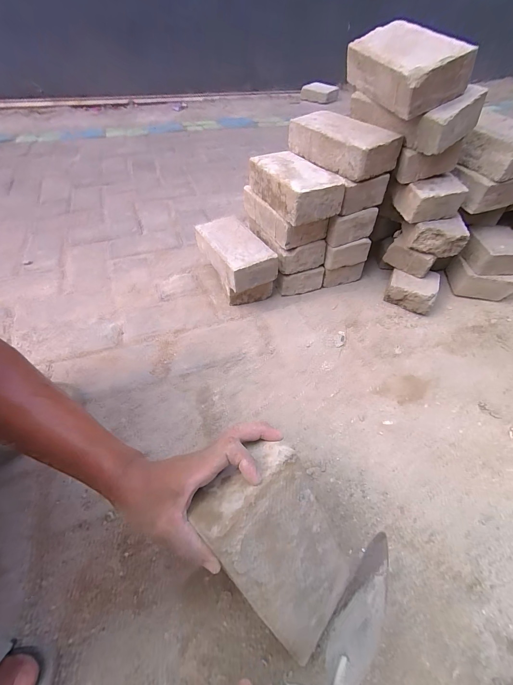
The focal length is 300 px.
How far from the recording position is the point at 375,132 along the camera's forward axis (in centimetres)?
52.9

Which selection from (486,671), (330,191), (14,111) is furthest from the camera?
(14,111)

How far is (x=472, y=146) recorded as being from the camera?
22.53 inches

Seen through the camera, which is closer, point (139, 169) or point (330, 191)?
point (330, 191)

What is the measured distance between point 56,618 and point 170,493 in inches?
10.36

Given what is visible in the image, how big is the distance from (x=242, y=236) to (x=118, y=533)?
22.66 inches

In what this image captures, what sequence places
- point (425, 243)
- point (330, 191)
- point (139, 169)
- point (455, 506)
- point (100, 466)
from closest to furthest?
point (100, 466) < point (455, 506) < point (330, 191) < point (425, 243) < point (139, 169)

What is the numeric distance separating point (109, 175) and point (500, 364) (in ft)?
4.583

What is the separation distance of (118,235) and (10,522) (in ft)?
2.415

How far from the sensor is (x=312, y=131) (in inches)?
22.36

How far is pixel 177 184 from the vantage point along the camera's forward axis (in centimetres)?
110.2

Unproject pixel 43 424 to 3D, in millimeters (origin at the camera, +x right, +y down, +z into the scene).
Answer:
(-203, 78, 281)

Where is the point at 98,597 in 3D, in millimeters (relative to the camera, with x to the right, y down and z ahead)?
(-191, 307, 358)

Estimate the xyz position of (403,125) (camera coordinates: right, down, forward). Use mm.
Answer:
(252, -372, 507)

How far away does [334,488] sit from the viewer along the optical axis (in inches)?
17.42

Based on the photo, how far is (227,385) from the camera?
1.874 feet

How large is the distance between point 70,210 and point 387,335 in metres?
1.024

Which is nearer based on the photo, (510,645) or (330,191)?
(510,645)

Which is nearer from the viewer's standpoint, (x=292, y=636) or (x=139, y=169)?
(x=292, y=636)

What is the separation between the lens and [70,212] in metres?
0.950

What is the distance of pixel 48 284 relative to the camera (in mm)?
716

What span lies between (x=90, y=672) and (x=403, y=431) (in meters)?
0.507

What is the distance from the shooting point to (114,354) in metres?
0.588
